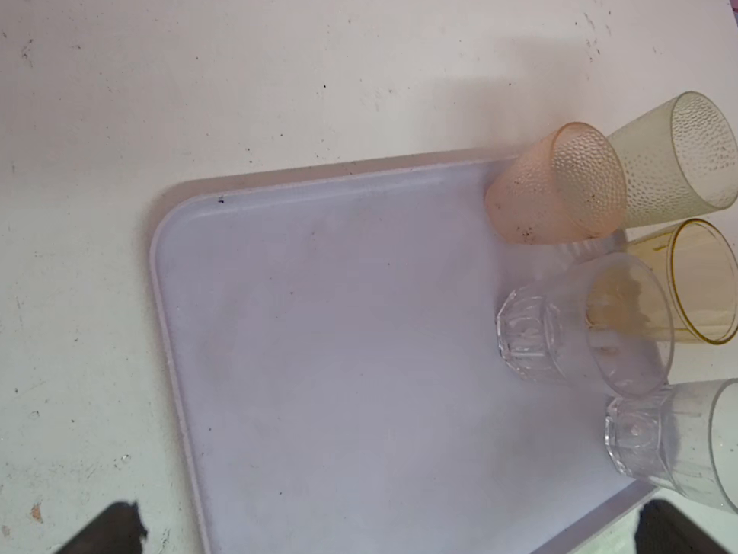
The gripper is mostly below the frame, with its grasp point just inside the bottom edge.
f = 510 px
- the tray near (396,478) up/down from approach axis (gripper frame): 18 cm down
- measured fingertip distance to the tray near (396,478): 24 cm
